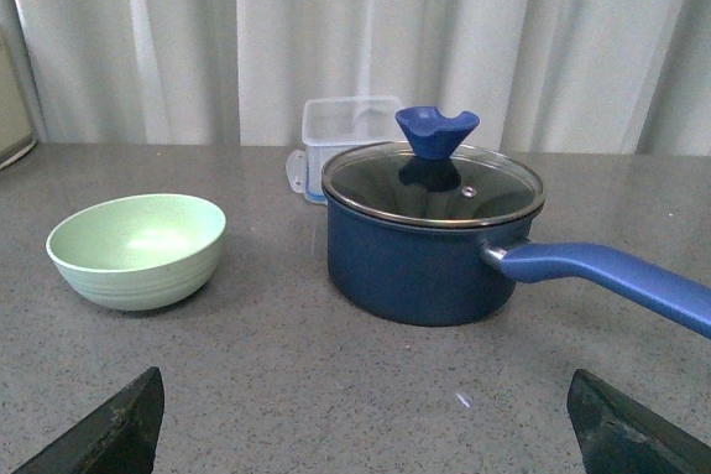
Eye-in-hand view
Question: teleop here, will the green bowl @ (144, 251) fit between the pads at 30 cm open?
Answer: yes

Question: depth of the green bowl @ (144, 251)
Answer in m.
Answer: 0.443

